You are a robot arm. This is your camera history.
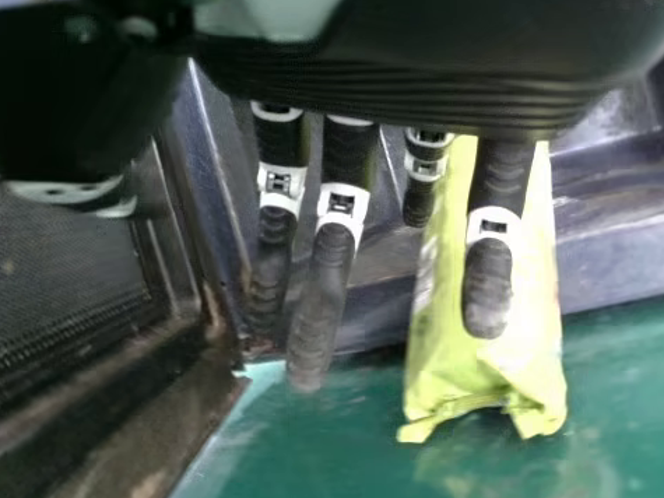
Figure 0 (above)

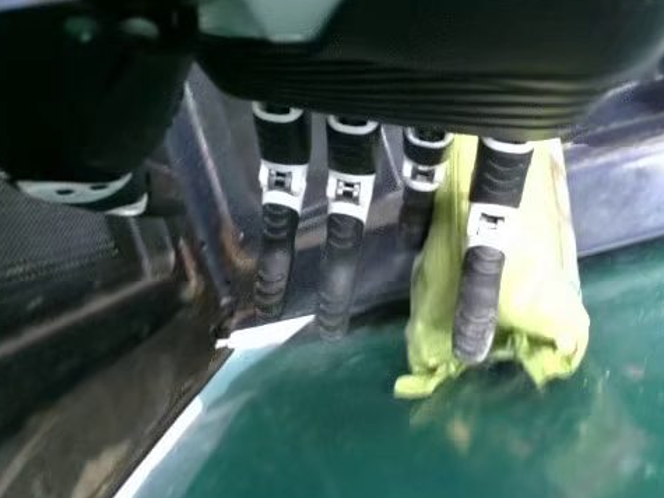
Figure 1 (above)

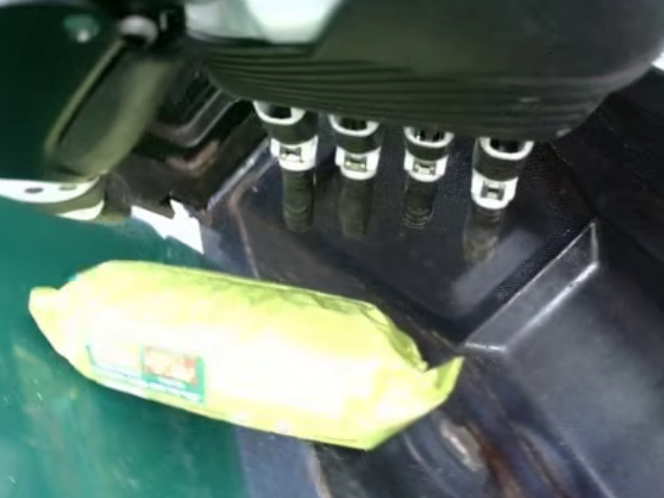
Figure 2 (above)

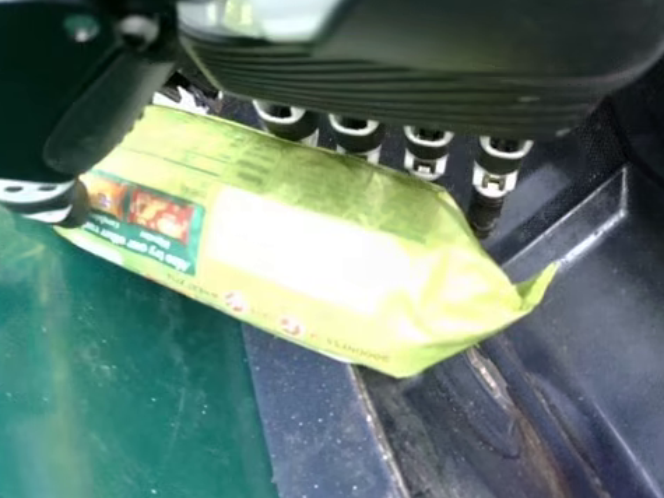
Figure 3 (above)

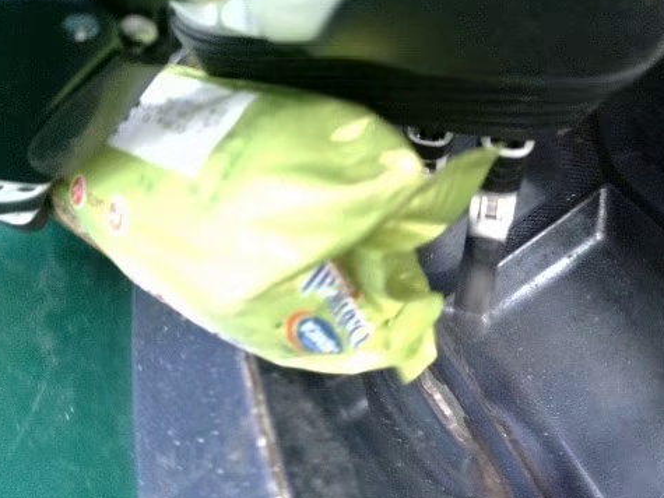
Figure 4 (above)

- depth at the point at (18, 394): 0.099 m
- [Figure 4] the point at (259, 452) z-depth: 0.082 m
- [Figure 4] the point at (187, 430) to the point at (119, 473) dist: 0.031 m
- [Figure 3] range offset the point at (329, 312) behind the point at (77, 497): 0.029 m
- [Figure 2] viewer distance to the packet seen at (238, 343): 0.175 m
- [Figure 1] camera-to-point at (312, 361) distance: 0.222 m
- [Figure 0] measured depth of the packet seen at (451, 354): 0.167 m
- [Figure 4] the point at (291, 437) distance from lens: 0.090 m
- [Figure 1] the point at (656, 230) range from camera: 0.182 m
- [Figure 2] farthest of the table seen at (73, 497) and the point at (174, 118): The point at (174, 118)
